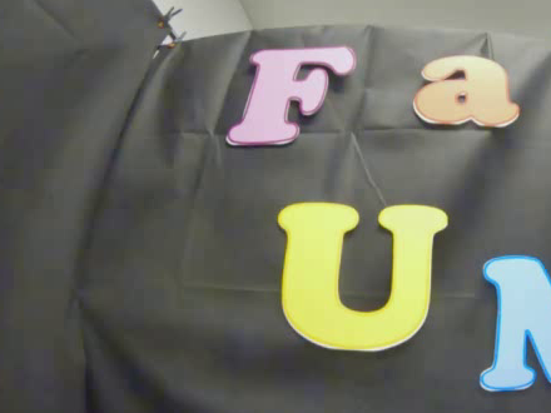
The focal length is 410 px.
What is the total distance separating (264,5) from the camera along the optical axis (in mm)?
2425

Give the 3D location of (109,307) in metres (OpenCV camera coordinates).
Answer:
(-0.407, 0.231, 0.858)

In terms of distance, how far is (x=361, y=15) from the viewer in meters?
2.295

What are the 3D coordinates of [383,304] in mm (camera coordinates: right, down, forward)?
(210, 222, 752)

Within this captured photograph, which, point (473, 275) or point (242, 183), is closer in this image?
point (473, 275)

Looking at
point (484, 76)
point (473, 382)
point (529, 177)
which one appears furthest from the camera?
point (484, 76)

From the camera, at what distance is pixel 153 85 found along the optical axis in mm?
1143

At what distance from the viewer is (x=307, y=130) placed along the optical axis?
978 millimetres

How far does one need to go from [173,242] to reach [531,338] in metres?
0.815

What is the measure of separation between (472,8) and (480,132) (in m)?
1.674

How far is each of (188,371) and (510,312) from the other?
69.0 centimetres

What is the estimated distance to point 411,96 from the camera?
0.952 m

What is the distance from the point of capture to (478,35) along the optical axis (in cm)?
100.1

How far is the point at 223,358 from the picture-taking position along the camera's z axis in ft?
2.521

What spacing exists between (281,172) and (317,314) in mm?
379

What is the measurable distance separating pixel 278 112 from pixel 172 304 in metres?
0.578

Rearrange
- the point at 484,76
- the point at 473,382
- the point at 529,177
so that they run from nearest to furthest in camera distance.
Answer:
1. the point at 473,382
2. the point at 529,177
3. the point at 484,76

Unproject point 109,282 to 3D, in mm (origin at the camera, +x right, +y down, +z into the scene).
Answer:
(-409, 172, 883)

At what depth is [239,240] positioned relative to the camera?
2.875 feet

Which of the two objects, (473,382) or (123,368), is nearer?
(473,382)

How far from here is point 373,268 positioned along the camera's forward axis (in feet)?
2.586

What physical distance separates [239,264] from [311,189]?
0.795ft

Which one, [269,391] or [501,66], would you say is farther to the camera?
[501,66]
